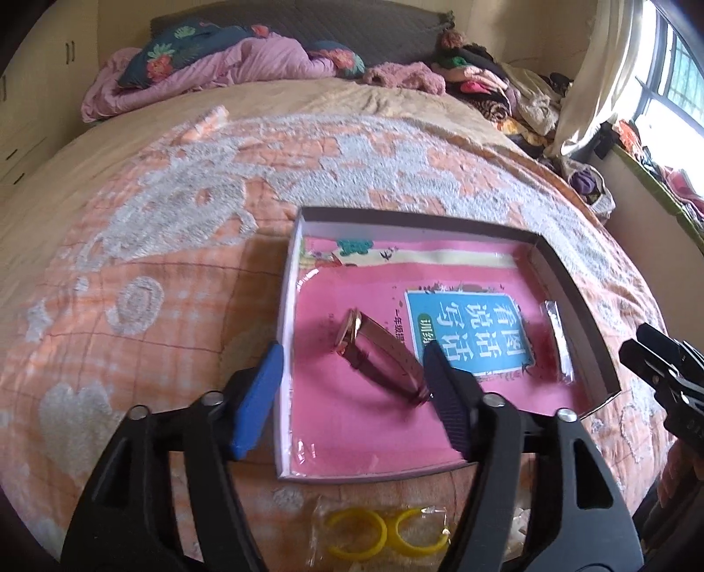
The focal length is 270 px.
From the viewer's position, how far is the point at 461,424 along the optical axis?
2.68 inches

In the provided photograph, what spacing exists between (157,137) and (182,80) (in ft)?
2.335

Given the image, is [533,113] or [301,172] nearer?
[301,172]

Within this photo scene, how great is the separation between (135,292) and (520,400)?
1.185ft

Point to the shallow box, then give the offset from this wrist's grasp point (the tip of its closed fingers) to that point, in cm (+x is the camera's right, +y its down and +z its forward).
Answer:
(284, 335), offset (-4.4, 0.1, 4.0)

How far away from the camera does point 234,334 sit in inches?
7.60

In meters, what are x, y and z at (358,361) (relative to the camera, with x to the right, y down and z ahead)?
(0.005, 0.052, 0.170)

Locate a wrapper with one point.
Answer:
[383,534]

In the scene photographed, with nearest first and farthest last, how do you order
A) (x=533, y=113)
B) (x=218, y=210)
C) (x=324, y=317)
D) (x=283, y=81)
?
(x=324, y=317), (x=218, y=210), (x=283, y=81), (x=533, y=113)

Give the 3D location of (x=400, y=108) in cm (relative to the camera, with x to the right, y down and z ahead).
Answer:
(15.9, -55.9, 74.6)

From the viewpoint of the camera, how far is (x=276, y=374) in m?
0.101

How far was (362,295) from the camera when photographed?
233 mm

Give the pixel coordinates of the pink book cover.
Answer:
(352,422)

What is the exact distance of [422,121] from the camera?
0.582 metres

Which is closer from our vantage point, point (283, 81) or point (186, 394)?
point (186, 394)

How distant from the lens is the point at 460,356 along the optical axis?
20.1cm

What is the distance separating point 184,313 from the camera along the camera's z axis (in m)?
0.197

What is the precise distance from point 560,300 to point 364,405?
256 millimetres

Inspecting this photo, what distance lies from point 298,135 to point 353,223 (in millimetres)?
312

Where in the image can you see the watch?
(376, 351)

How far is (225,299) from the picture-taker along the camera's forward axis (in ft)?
0.693
